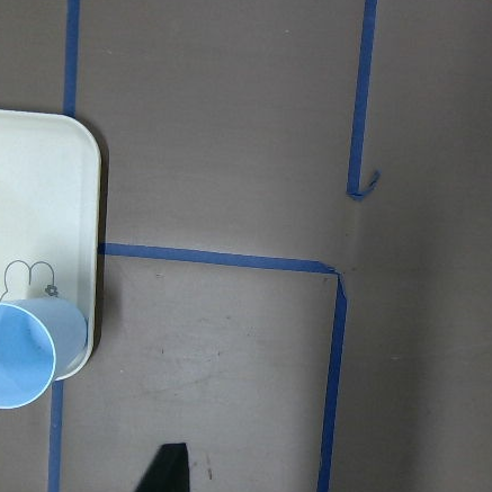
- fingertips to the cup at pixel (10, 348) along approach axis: 26.1 centimeters
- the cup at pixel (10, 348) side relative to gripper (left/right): Left
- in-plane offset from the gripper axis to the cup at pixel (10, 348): Left: 26.1 centimeters, down: 4.0 centimeters
